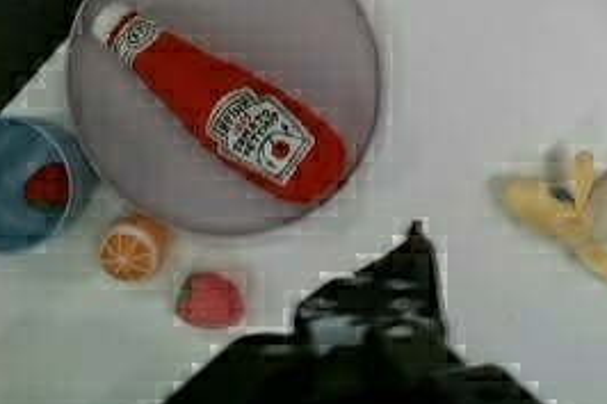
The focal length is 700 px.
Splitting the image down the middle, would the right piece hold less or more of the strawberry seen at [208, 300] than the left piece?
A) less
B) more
A)
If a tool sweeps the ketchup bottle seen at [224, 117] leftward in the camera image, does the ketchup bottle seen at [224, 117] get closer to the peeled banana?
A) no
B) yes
A)
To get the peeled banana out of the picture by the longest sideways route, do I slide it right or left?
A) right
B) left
B)
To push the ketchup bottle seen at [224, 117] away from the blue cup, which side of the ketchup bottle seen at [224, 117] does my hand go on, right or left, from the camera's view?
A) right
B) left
B)
